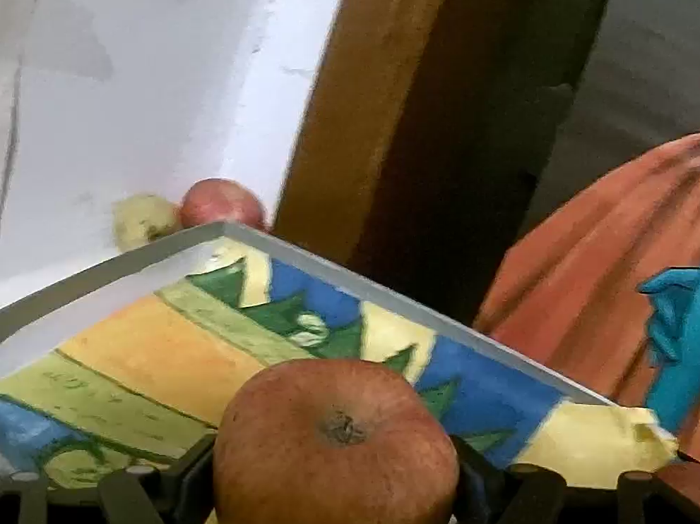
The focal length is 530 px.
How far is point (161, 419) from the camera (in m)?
0.237
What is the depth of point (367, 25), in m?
0.358
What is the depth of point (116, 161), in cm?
34.7
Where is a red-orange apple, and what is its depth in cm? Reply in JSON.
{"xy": [335, 467], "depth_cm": 10.2}
